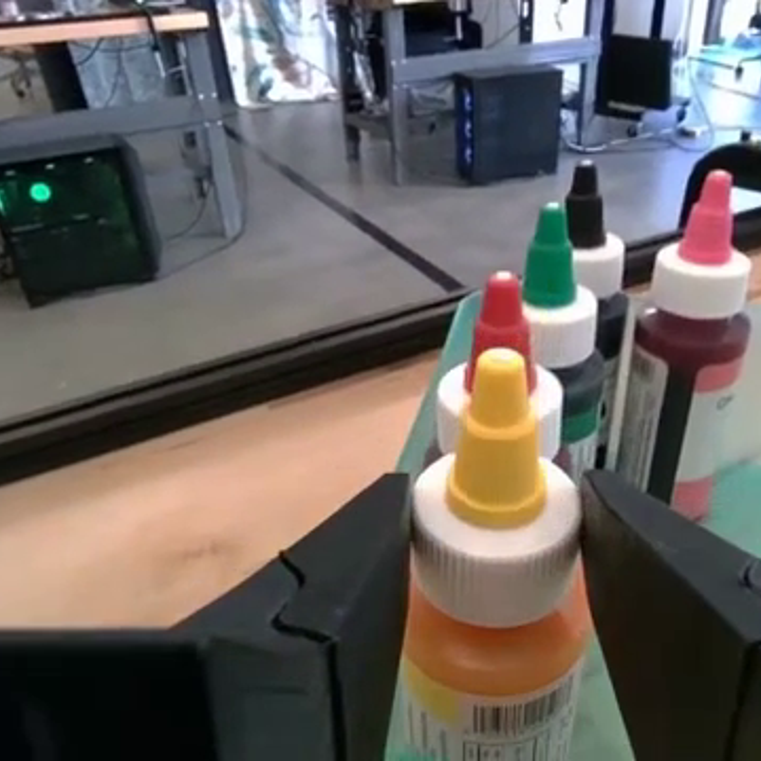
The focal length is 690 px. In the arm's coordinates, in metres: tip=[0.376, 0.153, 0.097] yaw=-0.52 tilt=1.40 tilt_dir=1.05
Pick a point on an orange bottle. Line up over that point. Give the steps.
Orange bottle: pixel (485, 603)
Spot straight below the gripper: (501, 506)
Gap right in the image ~ -0.002 m
Gap up in the image ~ -0.014 m
Image right, in the arm's axes = (cos(yaw), sin(yaw)) = (cos(-0.52), sin(-0.52)) = (0.868, -0.497)
Image up, in the arm's axes = (-sin(yaw), cos(yaw)) = (0.497, 0.868)
Move = gap right * image right + gap up * image up = -0.002 * (0.868, -0.497) + (-0.014) * (0.497, 0.868) = (-0.009, -0.011) m
Goal = tip + move = (0.376, 0.153) + (-0.009, -0.011) = (0.367, 0.142) m
Distance to move = sqrt((-0.009)**2 + (-0.011)**2) = 0.014 m
Lined up before the move (within 0.02 m)? 0.014 < 0.02, so yes
